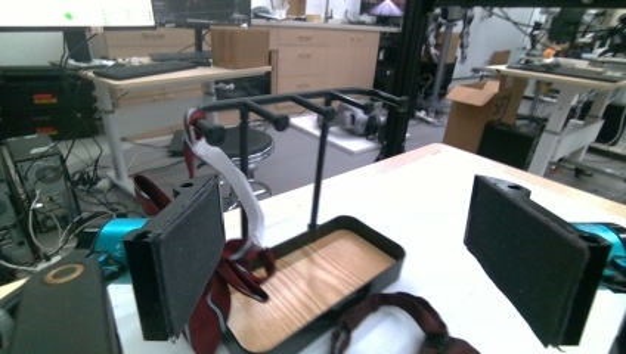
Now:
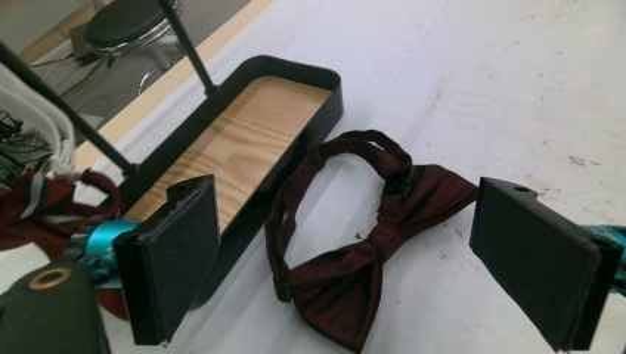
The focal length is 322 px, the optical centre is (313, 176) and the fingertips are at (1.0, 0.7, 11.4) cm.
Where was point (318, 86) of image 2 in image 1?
[386, 252]
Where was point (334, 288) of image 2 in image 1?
out of view
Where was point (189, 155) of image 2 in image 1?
[281, 263]
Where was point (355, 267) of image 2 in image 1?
out of view
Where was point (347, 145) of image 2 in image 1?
[400, 301]
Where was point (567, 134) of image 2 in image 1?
out of view
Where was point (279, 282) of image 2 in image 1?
out of view
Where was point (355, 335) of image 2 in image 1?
out of view
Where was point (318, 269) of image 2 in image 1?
out of view
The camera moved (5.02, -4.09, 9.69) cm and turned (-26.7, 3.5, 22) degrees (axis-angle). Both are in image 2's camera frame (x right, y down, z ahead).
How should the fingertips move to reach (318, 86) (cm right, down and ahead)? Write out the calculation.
Match in image 1: (386, 252)
Lens distortion: small
Without the rotation = (386, 252) rotated by (26.7, -3.5, -22) degrees = (361, 73)
Disparity in x = 361 - 318 = 43 px
Pixels from centre = 361 - 313 = 48 px
Depth = (focal length * move right - pixels from centre * move ahead) / disparity = (322 * 5.02 - 48 * 9.69) / 43 = (1616.44 - 465.12) / 43 = 1151.32 / 43 = 26.8 cm
Right of the camera = (x - centre x) * depth / focal length = (318 - 313) * 26.8 / 322 = 0.4 cm
Down from the camera = (y - centre y) * depth / focal length = (86 - 176) * 26.8 / 322 = -7.5 cm
Offset = (right, down, depth) - fingertips = (0.4, -7.5, 26.8) - (1.0, 0.7, 11.4) = (-0.6, -8.2, 15.4) cm
Between the fingers? no
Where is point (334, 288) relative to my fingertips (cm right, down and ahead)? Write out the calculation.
Match in image 1: out of view, so can't triangulate
Estimated depth: about 16.9 cm
Right of the camera = (x - centre x) * depth / focal length = (334 - 313) * 16.9 / 322 = 1.1 cm
Down from the camera = (y - centre y) * depth / focal length = (288 - 176) * 16.9 / 322 = 5.9 cm
Offset = (right, down, depth) - fingertips = (1.1, 5.9, 16.9) - (1.0, 0.7, 11.4) = (0.1, 5.2, 5.5) cm
Between the fingers? no
